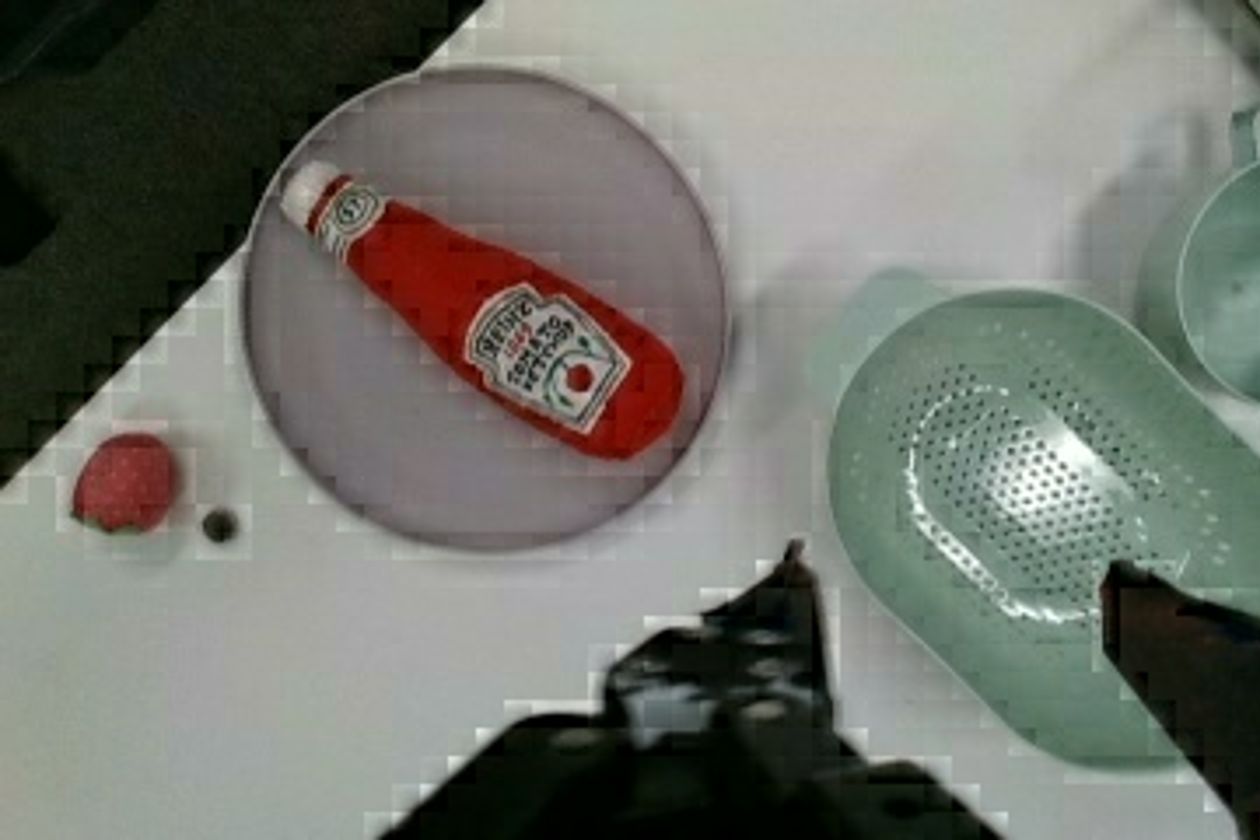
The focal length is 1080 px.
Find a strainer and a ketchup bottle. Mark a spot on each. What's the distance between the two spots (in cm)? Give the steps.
Strainer: pixel (1069, 509), depth: about 54.5 cm
Ketchup bottle: pixel (488, 330), depth: about 51.7 cm
Offset across the image: about 29.9 cm
Depth offset = 54.5 - 51.7 = 2.8 cm
Distance = sqrt(offset across the image^2 + depth offset^2) = sqrt(29.9^2 + 2.8^2) = 30.0 cm
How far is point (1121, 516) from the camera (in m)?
0.543
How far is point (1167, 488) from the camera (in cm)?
52.9
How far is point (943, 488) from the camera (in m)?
0.546
